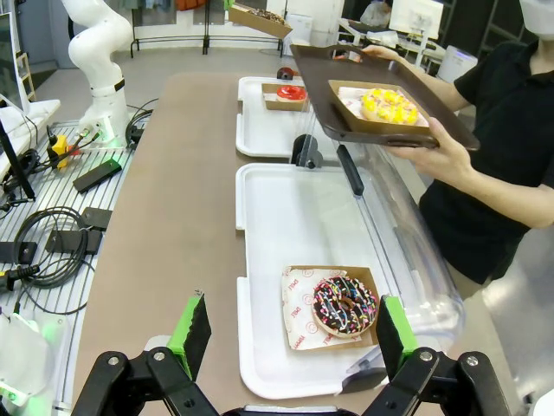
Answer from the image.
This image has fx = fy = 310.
**Can you tell if the point at x=151, y=86 is more than 200 cm away from the camera?**
Yes

**Compare the depth of the point at x=305, y=243 and the point at x=391, y=264; which is closer to the camera?**
point at x=391, y=264

**What's the spatial distance between the point at x=391, y=264 and the point at x=269, y=263 in cm? Number only.**
24

**What is the distance between the camera and the point at x=269, y=263 in cm? Number only.**
50

**Tell me the distance from the viewpoint to the point at x=62, y=67. I need it in cm. Number only.**
331

**Where along the depth axis is the point at x=35, y=35, counting from the camera in cm? Number only.**
273

**In this picture, how far from the camera is the point at x=396, y=182 in cm? Number only.**
40

